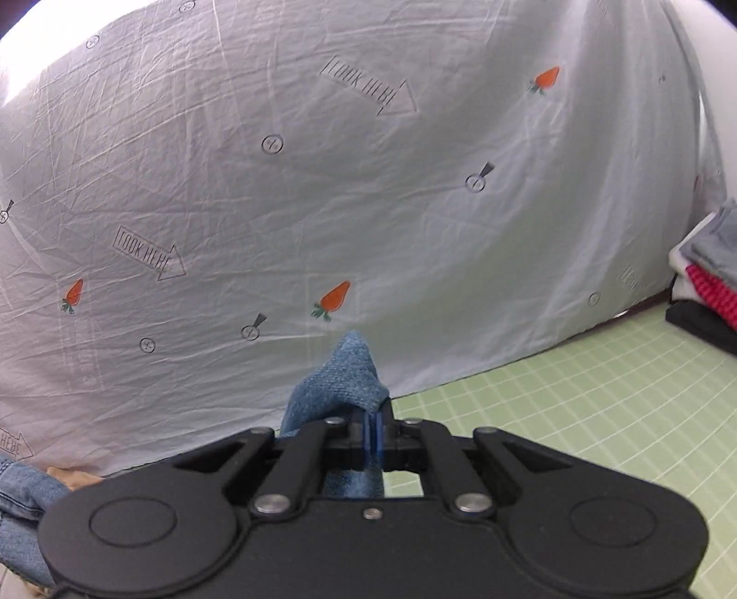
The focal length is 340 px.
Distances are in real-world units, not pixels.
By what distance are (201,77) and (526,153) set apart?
0.50m

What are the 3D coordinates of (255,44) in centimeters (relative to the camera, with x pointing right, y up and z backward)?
(-17.4, 39.6, -35.7)

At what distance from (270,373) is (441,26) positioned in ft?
2.04

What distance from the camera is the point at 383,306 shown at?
53.4cm

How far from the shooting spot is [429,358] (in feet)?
1.88

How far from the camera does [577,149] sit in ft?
1.50

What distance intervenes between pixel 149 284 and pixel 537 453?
569 mm

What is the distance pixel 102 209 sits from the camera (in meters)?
0.40

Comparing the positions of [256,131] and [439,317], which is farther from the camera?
[439,317]

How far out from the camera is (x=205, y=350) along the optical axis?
1.699 ft

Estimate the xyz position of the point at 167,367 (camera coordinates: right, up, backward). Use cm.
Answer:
(-35.6, -8.3, -50.6)

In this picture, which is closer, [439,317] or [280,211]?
[280,211]

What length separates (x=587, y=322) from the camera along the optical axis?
1.865ft

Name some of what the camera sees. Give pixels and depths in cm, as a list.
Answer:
- green gridded mat (576, 406): 39.6 cm

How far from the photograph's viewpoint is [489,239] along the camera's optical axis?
50.7 centimetres

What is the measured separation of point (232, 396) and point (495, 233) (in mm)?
507

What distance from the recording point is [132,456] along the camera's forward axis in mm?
463

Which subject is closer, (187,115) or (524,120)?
(187,115)
